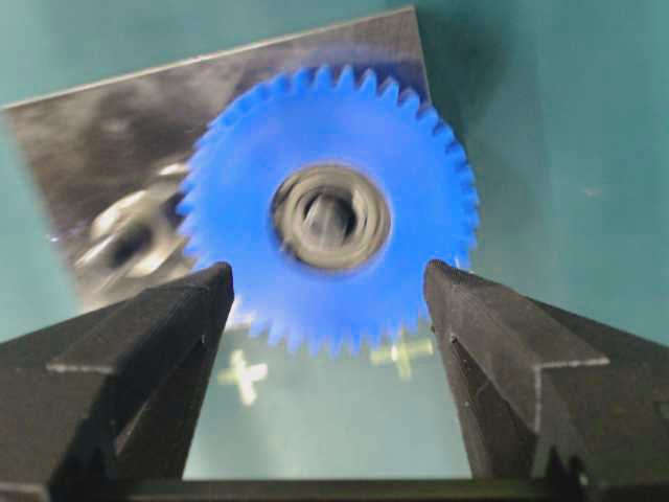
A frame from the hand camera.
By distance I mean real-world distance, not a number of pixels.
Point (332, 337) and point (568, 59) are 13.2 cm apart.
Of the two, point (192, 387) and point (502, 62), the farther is point (502, 62).
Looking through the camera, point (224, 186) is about 21.4 cm away.
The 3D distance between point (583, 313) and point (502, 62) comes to 11.1 cm.
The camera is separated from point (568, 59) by 24.6 cm.
